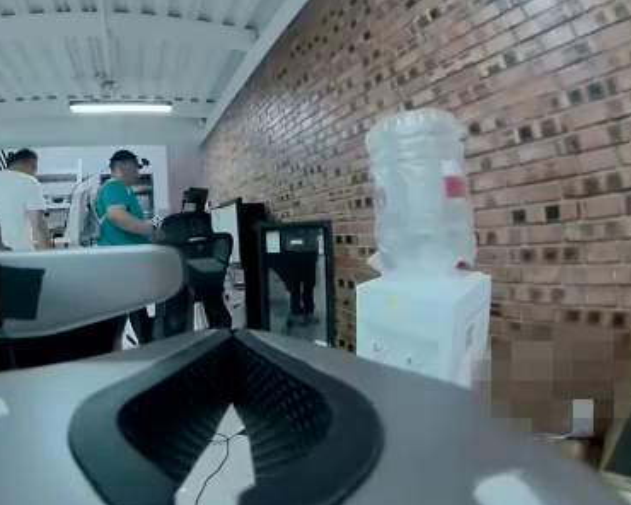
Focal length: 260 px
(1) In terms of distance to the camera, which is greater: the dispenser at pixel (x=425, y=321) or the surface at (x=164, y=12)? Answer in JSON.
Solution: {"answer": "surface at (x=164, y=12)"}
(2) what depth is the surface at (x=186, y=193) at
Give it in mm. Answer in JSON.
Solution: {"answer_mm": 1197}
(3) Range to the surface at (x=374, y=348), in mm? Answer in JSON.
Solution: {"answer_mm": 751}
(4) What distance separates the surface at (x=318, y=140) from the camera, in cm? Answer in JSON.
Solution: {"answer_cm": 140.6}
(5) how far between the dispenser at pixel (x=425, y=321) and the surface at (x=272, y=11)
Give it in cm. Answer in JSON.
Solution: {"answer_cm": 238.6}
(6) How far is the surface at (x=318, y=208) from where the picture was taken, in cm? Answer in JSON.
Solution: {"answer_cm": 150.8}
